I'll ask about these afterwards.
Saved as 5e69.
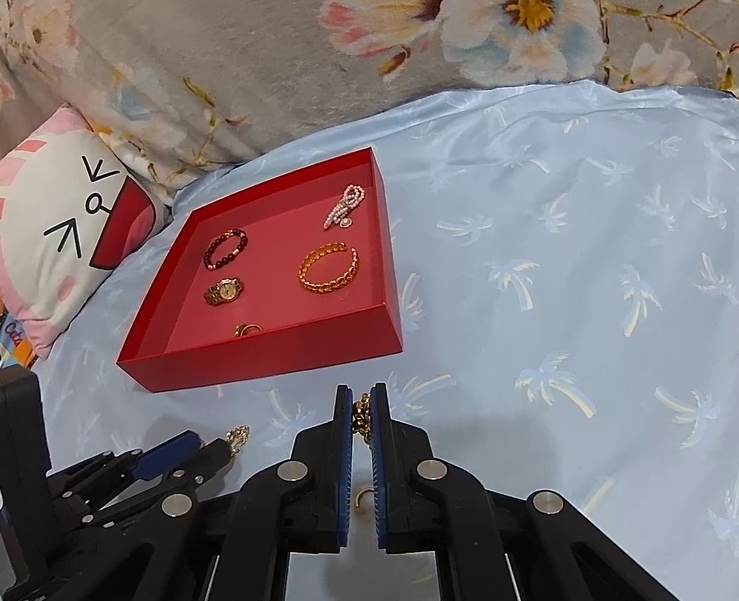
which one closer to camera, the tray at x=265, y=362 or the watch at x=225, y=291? The tray.
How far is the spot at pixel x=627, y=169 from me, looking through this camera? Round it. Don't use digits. Twenty-nine centimetres.
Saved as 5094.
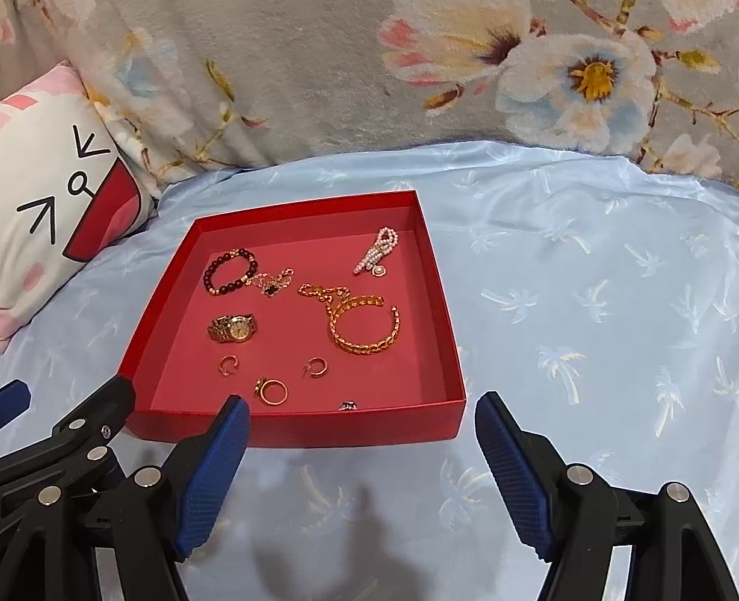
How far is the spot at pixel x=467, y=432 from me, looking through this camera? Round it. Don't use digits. Twenty-three centimetres.
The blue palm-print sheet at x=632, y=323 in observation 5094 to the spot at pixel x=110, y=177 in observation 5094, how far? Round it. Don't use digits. Sixty-nine centimetres.
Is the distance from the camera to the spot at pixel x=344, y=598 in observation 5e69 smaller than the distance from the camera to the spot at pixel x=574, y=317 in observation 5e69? Yes.
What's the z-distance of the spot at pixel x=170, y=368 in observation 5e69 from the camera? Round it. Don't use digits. Twenty-seven centimetres.
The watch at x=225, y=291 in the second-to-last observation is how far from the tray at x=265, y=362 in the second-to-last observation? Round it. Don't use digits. Twelve centimetres.
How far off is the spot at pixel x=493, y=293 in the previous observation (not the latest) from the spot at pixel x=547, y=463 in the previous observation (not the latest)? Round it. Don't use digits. Thirteen centimetres.
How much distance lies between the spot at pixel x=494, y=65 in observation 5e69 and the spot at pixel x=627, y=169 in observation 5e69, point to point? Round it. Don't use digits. Twenty-three centimetres.
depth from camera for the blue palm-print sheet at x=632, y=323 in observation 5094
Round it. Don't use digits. Twenty-seven centimetres.
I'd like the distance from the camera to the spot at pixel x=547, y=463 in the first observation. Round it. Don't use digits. Seventeen centimetres.
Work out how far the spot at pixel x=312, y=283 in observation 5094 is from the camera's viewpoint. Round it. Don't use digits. Thirty-five centimetres.
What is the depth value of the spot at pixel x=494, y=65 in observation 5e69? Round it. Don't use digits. Forty-one centimetres.
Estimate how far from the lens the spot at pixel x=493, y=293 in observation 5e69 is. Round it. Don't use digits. Twenty-seven centimetres.
